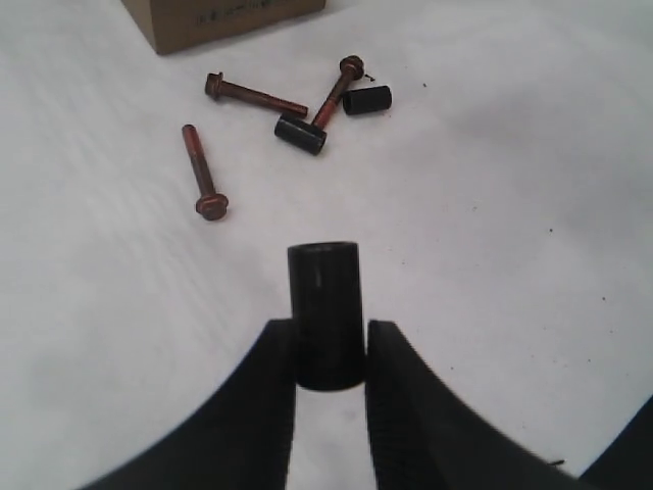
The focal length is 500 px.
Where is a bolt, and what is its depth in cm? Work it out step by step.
Pixel: (216, 87)
Edges: (206, 83), (296, 103)
Apparent span = sqrt((296 - 206)**2 + (103 - 83)**2) = 92 px
Physical span ~ 6.9 cm
Depth = focal length * physical span / apparent span = 500 * 6.9 / 92 = 37.5 cm
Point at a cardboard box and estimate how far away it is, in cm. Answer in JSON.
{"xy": [173, 25], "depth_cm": 38.2}
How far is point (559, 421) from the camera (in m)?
0.326
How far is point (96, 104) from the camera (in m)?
0.369
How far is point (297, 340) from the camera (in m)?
0.116
